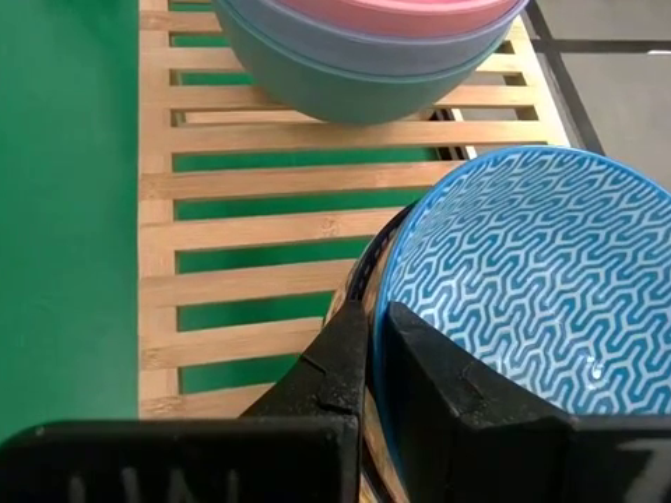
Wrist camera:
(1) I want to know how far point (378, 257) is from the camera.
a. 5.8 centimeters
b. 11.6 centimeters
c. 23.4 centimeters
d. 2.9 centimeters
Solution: b
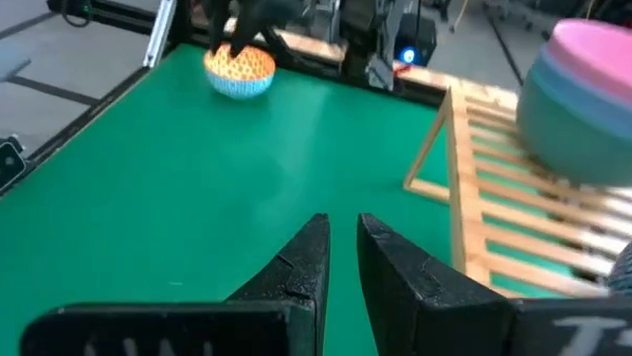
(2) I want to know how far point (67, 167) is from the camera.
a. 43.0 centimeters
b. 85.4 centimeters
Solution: a
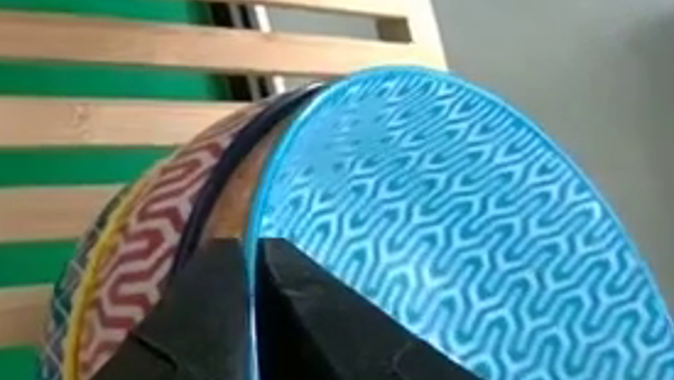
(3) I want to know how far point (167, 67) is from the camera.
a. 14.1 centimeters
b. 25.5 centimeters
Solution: b
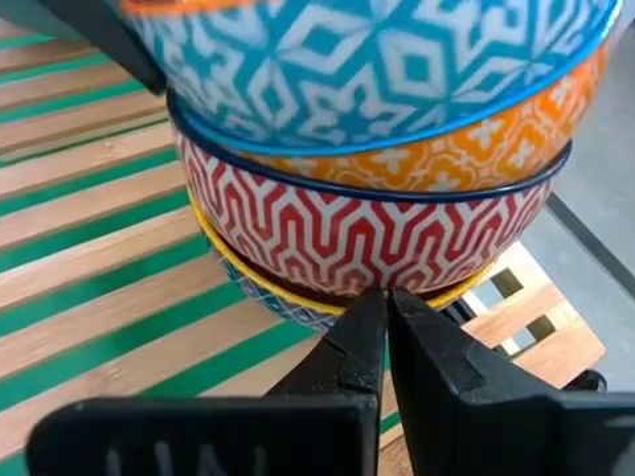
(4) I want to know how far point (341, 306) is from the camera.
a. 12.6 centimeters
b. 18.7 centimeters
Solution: a
